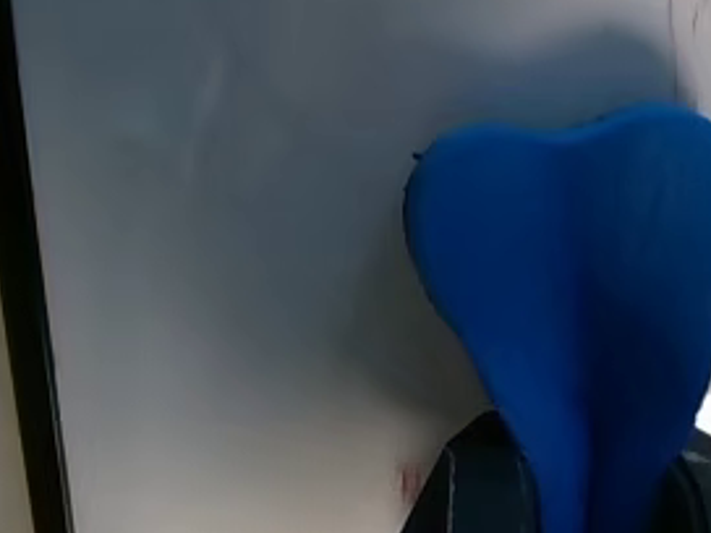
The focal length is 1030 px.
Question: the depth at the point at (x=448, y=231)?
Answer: 10.2 centimeters

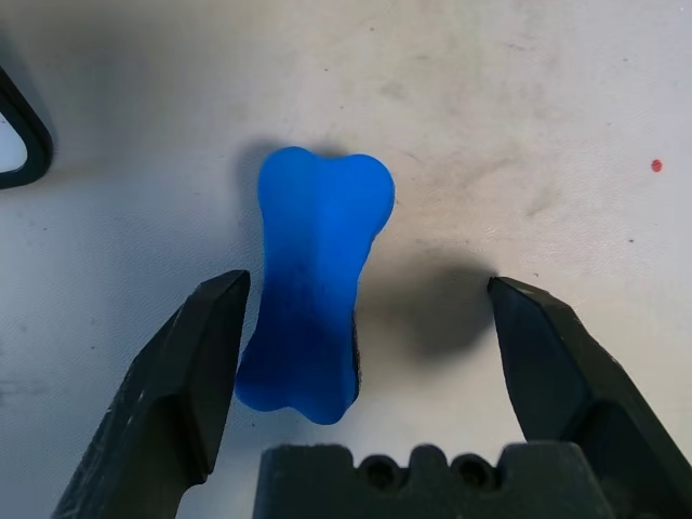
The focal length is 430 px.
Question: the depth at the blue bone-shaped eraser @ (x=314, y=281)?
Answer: 11.4 centimeters

